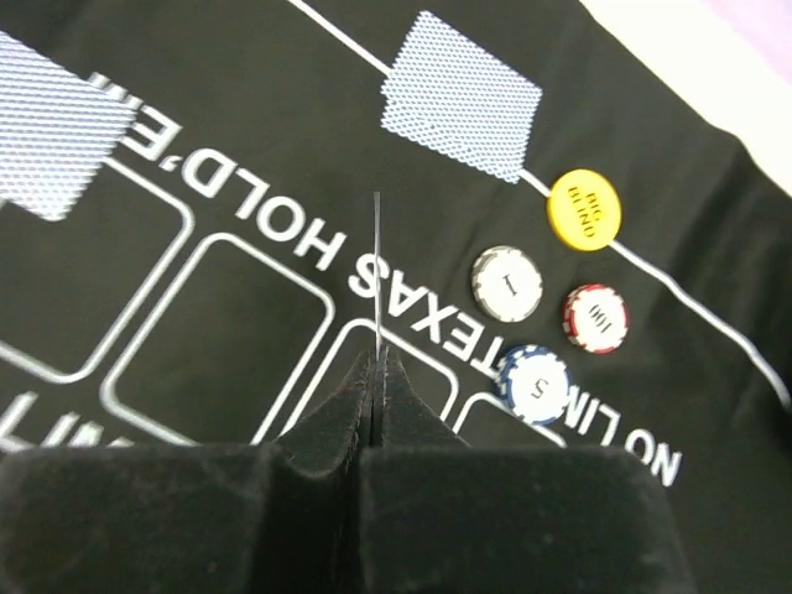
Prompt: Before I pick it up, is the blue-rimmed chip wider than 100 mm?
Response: no

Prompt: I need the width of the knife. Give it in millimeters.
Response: not in this picture

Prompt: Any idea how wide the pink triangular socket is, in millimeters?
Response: can't see any pink triangular socket

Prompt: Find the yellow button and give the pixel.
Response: (584, 208)

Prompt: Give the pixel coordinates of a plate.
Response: plate not found

